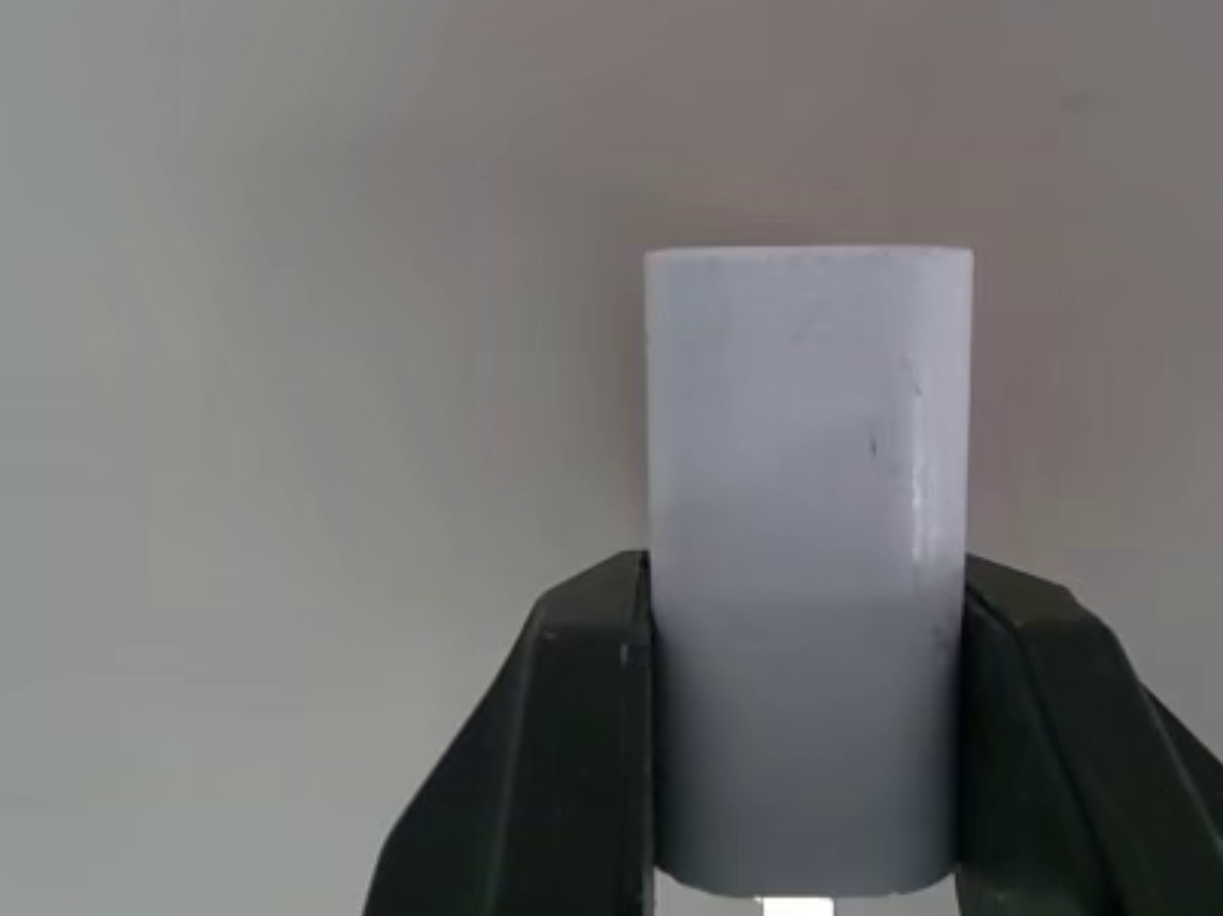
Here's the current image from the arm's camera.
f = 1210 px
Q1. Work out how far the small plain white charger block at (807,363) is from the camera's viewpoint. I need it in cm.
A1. 8.1 centimetres

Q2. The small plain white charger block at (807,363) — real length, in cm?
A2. 4.5 centimetres

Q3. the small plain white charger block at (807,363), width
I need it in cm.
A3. 2.2 centimetres

